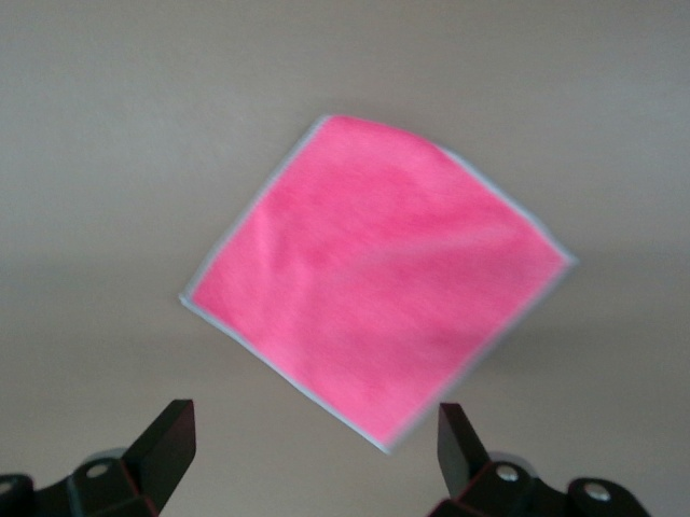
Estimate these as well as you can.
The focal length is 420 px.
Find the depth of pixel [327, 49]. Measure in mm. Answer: 323 mm
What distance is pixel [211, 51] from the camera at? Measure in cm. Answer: 32.6 cm
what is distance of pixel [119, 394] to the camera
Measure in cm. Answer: 37.8 cm
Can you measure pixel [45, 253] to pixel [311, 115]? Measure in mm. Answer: 258 mm
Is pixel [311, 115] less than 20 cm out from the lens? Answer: No
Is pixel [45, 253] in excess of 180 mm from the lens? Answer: Yes
